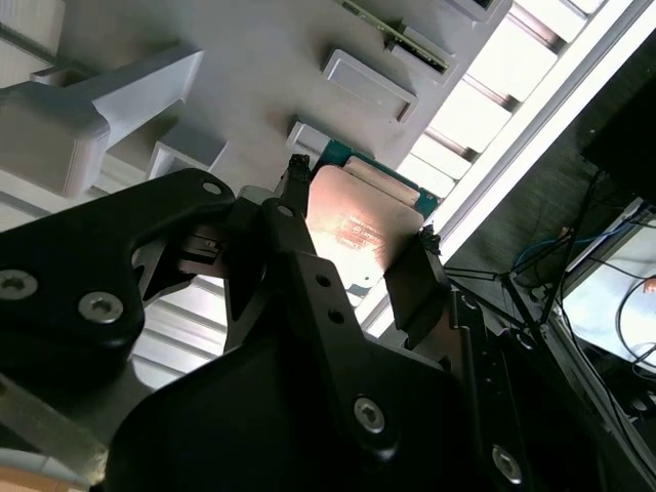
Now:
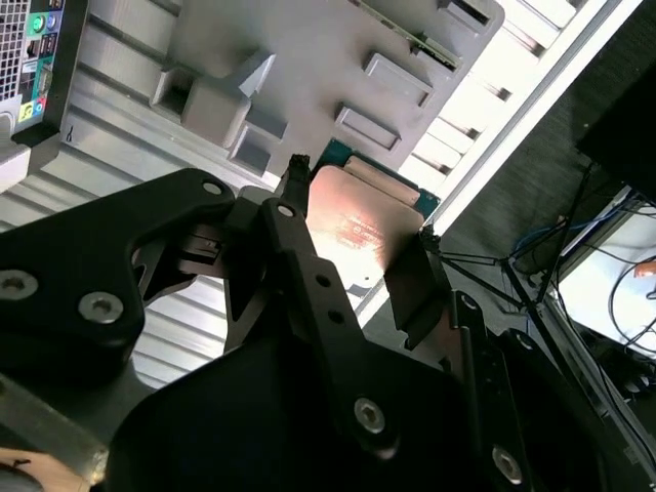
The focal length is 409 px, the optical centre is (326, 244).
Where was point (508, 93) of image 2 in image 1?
[517, 102]
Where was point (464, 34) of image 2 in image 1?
[458, 22]
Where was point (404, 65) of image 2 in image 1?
[377, 65]
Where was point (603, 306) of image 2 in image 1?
[609, 323]
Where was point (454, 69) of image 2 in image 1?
[444, 70]
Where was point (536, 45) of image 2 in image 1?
[555, 38]
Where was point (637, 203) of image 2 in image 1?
[646, 215]
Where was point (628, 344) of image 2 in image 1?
[636, 362]
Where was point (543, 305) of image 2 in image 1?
[547, 326]
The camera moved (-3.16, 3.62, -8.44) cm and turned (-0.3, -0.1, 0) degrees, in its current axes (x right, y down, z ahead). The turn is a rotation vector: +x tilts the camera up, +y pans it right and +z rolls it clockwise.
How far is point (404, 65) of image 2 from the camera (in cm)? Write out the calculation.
In image 1: (377, 65)
Lens distortion: small
With the camera's turn undone = (377, 65) rotated by (0.3, 0.1, 0) degrees = (378, 62)
Disparity in x = 378 − 404 = -26 px
Pixels from centre = 378 − 326 = 52 px
Depth = (focal length × move right − pixels from centre × move ahead) ÷ disparity = (409 × (-3.16) − 52 × (-8.44)) ÷ (-26) = (-1292.44 − (-438.88)) ÷ (-26) = -853.56 ÷ (-26) = 32.8 cm
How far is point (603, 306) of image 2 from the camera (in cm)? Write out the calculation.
In image 1: (609, 323)
Lens distortion: small
With the camera's turn undone = (609, 323) rotated by (0.3, 0.1, 0) degrees = (610, 321)
Disparity in y = 321 − 306 = 15 px
Pixels from centre = 321 − 244 = 77 px
Depth = (focal length × move down − pixels from centre × move ahead) ÷ disparity = (409 × 3.62 − 77 × (-8.44)) ÷ 15 = (1480.58 − (-649.88)) ÷ 15 = 2130.46 ÷ 15 = 142.0 cm
